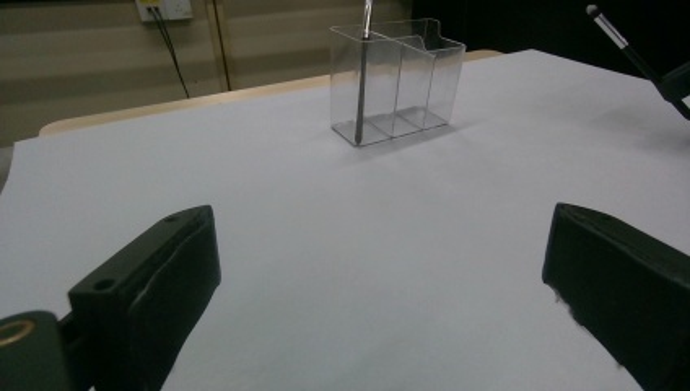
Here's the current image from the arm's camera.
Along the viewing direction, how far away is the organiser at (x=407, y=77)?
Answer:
roughly 13.1 in
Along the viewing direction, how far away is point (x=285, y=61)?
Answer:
roughly 62.7 in
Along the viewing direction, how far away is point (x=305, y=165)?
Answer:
roughly 12.7 in
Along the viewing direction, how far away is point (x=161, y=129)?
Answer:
roughly 14.8 in
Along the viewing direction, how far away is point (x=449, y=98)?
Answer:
roughly 14.9 in
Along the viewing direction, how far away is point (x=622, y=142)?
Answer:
roughly 14.8 in
